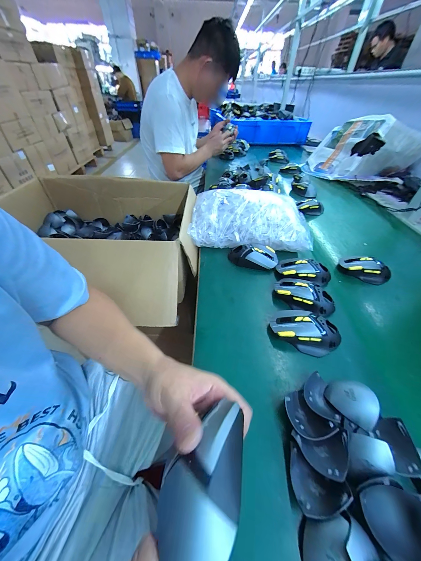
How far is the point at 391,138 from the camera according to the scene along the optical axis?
2.896 ft

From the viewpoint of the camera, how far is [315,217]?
2.331ft

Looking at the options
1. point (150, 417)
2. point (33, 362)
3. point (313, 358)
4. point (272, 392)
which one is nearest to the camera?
point (33, 362)

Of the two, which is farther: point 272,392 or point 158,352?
point 272,392

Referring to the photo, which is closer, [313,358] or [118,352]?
[118,352]

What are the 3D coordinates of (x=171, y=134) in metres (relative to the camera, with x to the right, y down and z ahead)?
(-0.169, -0.637, 0.891)

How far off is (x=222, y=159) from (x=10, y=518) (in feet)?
4.54

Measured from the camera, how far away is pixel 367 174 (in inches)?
37.17

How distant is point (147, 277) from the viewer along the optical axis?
1.401 ft

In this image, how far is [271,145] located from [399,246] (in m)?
1.12

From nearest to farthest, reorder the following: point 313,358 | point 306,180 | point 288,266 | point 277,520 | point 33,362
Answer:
1. point 277,520
2. point 33,362
3. point 313,358
4. point 288,266
5. point 306,180

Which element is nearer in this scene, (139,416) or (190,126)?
(139,416)

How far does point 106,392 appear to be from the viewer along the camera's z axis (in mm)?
379

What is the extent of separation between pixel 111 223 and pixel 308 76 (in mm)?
2132

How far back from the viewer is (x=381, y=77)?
1091 millimetres

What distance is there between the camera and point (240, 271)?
0.49 meters

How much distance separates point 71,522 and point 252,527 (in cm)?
24.3

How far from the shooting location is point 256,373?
0.33 m

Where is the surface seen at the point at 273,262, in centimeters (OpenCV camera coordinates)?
(14.9, -4.4, 48.4)

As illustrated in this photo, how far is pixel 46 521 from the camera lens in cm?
24.0

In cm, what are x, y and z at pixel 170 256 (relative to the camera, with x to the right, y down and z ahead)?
(-8.3, -5.1, 42.5)

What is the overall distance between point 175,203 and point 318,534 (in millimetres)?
760

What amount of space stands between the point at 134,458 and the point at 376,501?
0.33m
